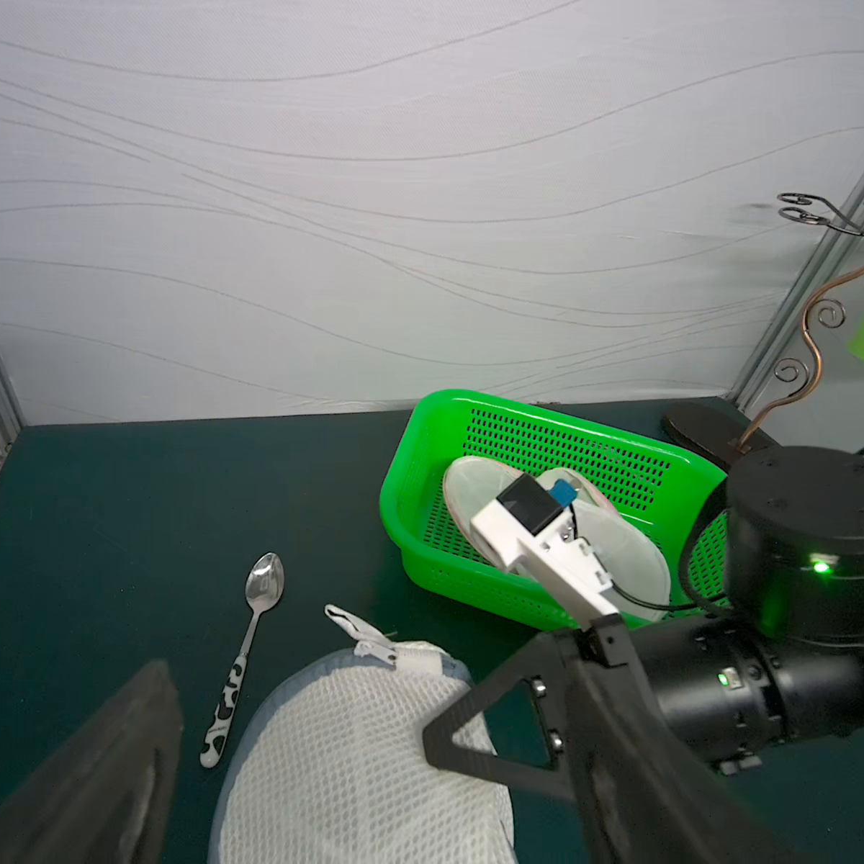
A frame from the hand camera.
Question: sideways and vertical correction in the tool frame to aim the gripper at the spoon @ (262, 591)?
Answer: left by 0.108 m / down by 0.268 m

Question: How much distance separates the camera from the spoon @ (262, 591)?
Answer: approx. 0.474 m

